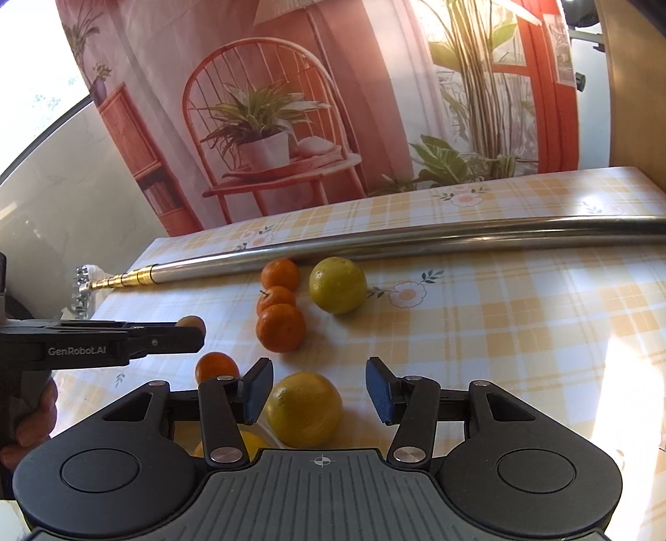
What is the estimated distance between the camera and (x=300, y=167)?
70.7 cm

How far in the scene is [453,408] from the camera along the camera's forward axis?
0.085 m

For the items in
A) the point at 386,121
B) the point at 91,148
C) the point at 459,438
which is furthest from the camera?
the point at 91,148

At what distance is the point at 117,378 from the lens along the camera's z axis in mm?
299

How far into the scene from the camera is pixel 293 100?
584 millimetres

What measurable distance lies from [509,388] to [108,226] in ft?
4.657

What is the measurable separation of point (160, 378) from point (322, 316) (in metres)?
0.174

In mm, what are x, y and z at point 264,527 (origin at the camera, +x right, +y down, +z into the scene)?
(-9, 38, 39)

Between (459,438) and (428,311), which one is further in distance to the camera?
(428,311)

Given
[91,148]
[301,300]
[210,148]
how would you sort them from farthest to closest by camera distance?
[91,148] > [210,148] > [301,300]

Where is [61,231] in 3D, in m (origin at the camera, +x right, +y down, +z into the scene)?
(-1.109, -0.261, 0.996)

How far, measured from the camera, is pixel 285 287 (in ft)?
0.958

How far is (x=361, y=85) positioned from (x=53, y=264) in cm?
139.8

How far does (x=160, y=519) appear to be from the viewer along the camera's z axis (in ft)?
0.121

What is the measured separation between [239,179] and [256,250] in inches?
21.12

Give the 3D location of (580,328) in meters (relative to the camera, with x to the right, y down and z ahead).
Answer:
(0.186, 0.026, 0.163)

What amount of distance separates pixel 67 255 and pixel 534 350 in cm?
154.2

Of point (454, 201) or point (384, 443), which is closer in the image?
point (384, 443)

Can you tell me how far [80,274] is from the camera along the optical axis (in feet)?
1.876

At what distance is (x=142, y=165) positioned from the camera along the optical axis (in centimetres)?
82.5

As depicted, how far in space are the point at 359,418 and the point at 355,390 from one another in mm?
22

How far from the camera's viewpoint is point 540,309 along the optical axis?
19.1 centimetres

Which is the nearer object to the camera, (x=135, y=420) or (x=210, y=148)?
(x=135, y=420)
